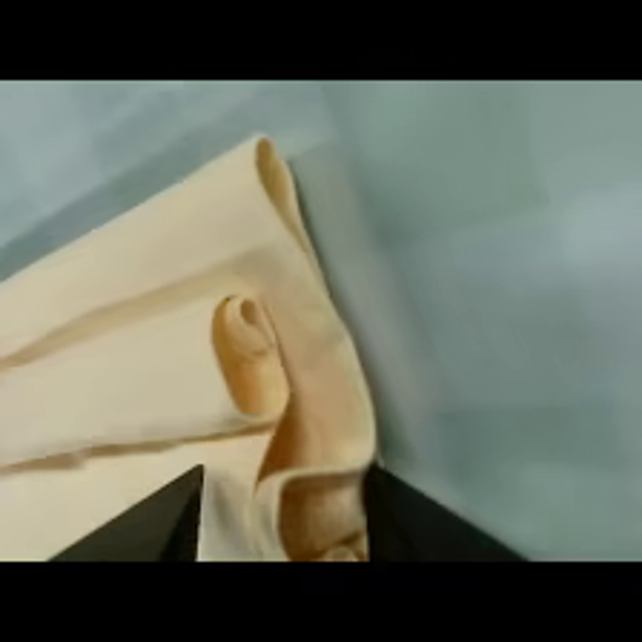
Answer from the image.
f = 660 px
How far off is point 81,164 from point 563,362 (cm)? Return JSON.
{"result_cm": 15}
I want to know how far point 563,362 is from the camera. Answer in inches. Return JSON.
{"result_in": 6}
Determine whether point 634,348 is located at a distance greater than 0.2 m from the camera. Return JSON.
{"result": false}
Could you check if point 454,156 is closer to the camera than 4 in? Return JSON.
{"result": false}
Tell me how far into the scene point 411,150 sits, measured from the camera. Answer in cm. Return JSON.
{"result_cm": 14}
